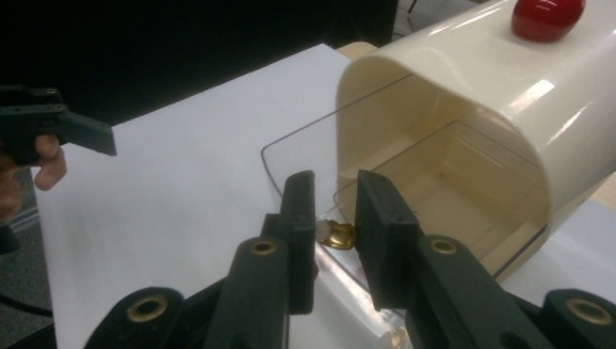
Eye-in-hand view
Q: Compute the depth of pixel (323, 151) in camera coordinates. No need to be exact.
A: Its depth is about 8 inches.
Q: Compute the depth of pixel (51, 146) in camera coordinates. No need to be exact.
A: Its depth is about 9 inches.
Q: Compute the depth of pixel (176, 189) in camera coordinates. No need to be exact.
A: Its depth is about 15 inches.
